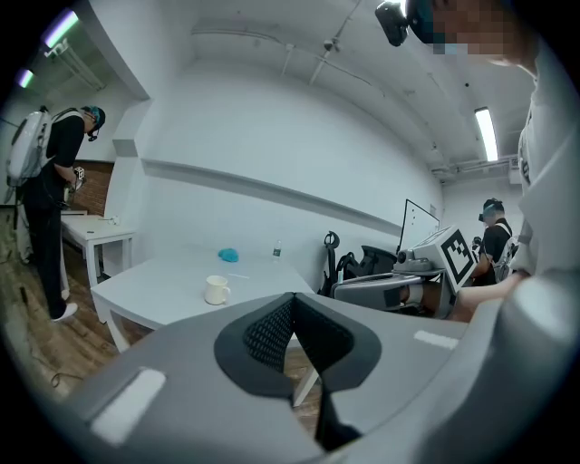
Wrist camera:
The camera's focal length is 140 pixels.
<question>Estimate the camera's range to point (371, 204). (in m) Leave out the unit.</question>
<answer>1.64</answer>
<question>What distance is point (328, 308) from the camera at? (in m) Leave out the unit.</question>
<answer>0.08</answer>
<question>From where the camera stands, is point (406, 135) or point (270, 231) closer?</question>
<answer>point (270, 231)</answer>
